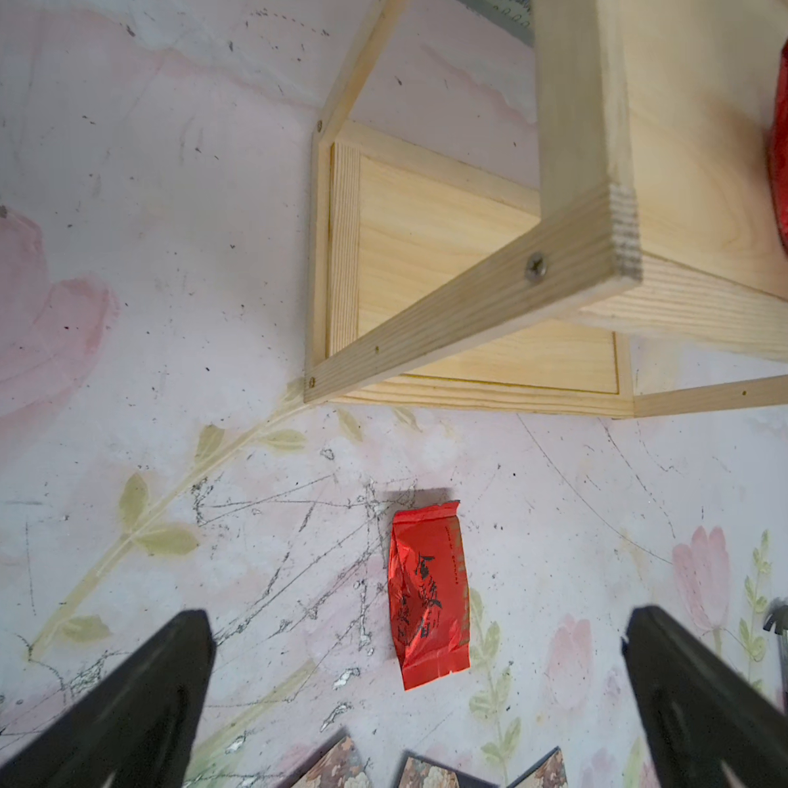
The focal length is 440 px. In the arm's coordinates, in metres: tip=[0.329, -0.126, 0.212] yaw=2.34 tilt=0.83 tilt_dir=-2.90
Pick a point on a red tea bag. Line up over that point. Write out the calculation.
Red tea bag: at (429, 609)
Going straight down, the gripper lands at: (260, 545)
Gap right in the picture ≈ 0.102 m
Gap up in the picture ≈ -0.040 m
Picture right, in the arm's axes = (cos(yaw), sin(yaw)) = (cos(2.34), sin(2.34)) = (-0.696, 0.718)
Picture up, in the arm's axes = (-sin(yaw), cos(yaw)) = (-0.718, -0.696)
Move = gap right × picture right + gap up × picture up = 0.102 × (-0.696, 0.718) + (-0.040) × (-0.718, -0.696) = (-0.042, 0.101) m
New position = tip + move = (0.329, -0.126) + (-0.042, 0.101) = (0.287, -0.025) m
Distance to move = √((-0.042)² + 0.101²) = 0.109 m
Lined up to begin with (within 0.02 m)? 0.109 ≥ 0.02, so no
